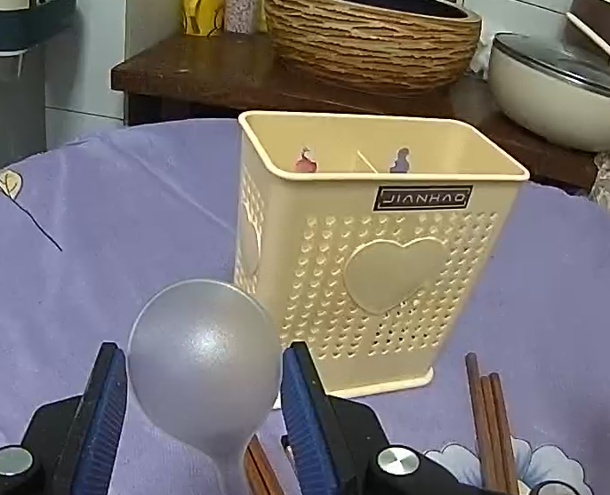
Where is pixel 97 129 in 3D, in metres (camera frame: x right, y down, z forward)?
(-0.376, -0.217, 0.932)

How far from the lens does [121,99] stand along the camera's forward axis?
0.90 metres

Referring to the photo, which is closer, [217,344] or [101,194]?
[217,344]

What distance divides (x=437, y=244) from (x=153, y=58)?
0.75 meters

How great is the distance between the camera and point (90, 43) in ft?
2.76

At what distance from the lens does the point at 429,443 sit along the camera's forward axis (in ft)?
1.01

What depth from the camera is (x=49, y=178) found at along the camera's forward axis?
46.4cm

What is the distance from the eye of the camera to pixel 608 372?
373 millimetres

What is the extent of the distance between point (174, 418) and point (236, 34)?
3.491 feet

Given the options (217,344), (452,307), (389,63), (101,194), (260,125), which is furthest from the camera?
(389,63)

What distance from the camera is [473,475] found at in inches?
11.44

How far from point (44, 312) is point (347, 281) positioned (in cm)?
20.5

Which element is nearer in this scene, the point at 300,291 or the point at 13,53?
the point at 300,291

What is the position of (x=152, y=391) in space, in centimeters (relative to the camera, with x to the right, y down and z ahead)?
(-3.4, 3.3, 11.8)

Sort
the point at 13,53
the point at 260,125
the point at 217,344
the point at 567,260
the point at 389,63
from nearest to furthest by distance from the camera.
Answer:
the point at 217,344 < the point at 260,125 < the point at 567,260 < the point at 13,53 < the point at 389,63

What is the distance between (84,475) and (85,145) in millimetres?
503

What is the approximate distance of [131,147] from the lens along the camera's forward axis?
0.53 meters

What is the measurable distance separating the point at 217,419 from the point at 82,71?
911mm

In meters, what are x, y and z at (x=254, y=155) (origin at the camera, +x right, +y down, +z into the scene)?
(-0.022, -0.040, 0.239)

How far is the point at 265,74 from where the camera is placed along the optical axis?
0.85 metres

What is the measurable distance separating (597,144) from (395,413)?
0.65 metres

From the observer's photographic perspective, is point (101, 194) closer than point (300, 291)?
No

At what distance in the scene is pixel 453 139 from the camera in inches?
12.43
